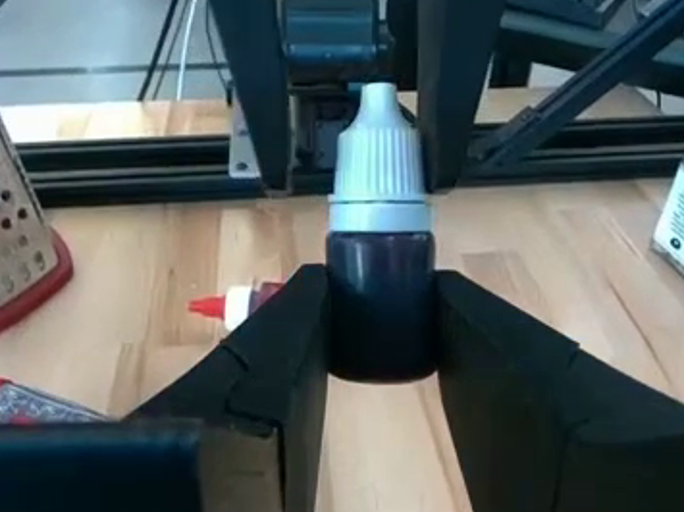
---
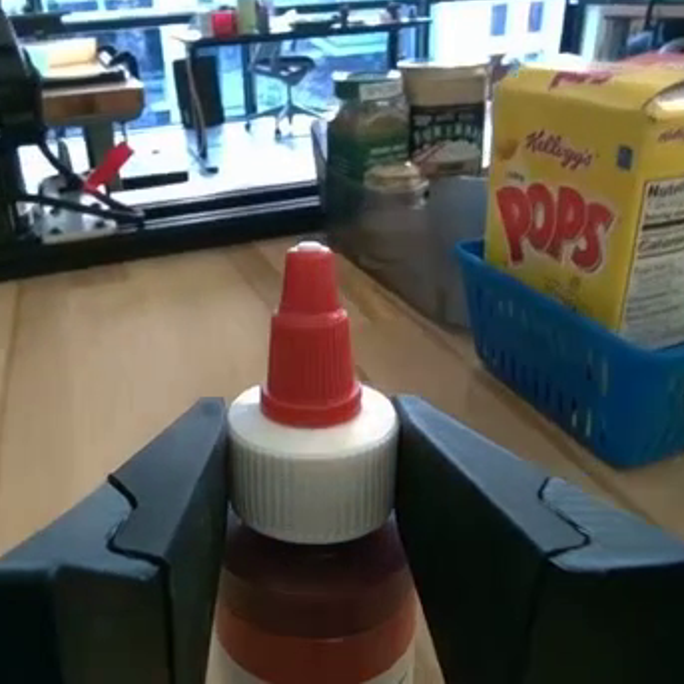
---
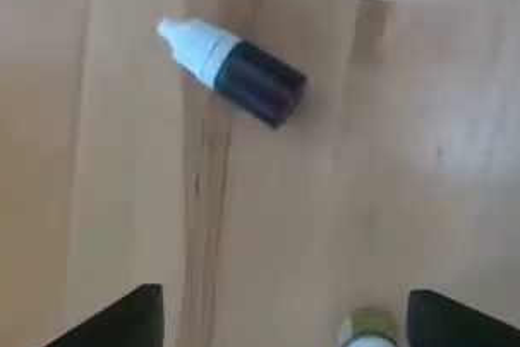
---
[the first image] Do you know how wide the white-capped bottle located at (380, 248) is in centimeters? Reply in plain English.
From the image, the width of the white-capped bottle located at (380, 248) is estimated at 1.6 centimeters.
